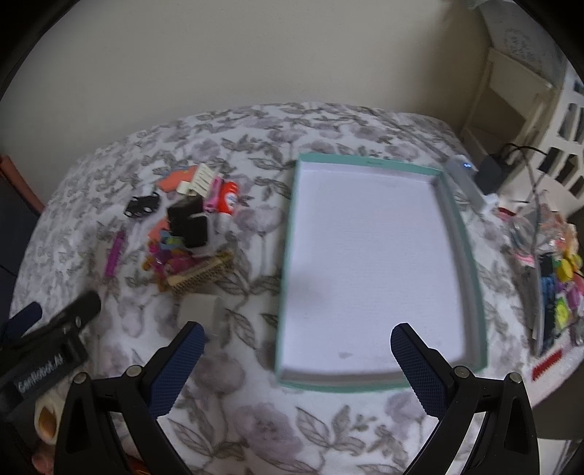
The camera sees the spot at pixel (399, 240) at a depth of 26.2 centimetres.
Seen from the camera, the spot at pixel (267, 249) lies at a depth of 26.8 centimetres.
Between the spot at pixel (333, 338) and the spot at pixel (244, 247), the distance is 14.8 centimetres.
As far as I can tell, the spot at pixel (179, 275) is 21.4 centimetres from the camera.
